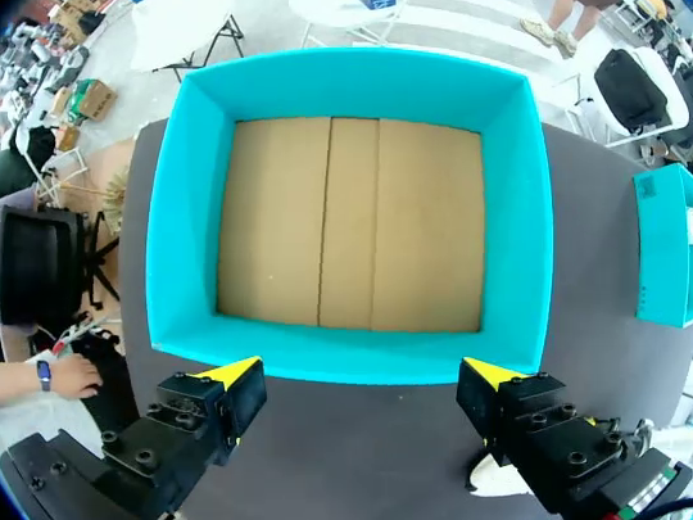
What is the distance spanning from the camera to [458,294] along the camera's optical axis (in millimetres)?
326

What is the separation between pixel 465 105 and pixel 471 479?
0.534 metres

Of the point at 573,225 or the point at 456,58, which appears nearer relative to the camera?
the point at 456,58

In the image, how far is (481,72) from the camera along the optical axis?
19.7 centimetres

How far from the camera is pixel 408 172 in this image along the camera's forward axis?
32.9 cm

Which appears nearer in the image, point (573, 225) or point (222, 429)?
point (222, 429)

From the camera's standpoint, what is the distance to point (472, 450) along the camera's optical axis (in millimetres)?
326

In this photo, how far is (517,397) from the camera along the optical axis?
61 mm

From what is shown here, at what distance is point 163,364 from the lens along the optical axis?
1.173 ft

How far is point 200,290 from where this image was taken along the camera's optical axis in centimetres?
30.5

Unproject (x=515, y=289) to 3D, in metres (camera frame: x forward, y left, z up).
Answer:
(0.244, -0.176, -0.031)

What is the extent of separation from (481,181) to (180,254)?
386 mm

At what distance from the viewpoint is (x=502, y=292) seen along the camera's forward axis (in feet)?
0.898

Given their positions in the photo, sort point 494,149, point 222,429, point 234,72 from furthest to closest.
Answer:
point 494,149
point 234,72
point 222,429

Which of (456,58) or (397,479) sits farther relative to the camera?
(397,479)

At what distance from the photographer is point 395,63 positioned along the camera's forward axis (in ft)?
0.693

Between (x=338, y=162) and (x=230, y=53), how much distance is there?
5.026 ft

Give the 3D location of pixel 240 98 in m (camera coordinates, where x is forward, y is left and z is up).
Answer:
(0.277, 0.135, 0.200)

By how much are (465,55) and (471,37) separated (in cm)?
21.0

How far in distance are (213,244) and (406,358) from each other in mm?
276

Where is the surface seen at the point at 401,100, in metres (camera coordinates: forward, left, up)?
(0.280, -0.063, 0.191)

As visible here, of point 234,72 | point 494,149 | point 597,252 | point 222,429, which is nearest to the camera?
point 222,429

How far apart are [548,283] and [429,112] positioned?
24.7cm
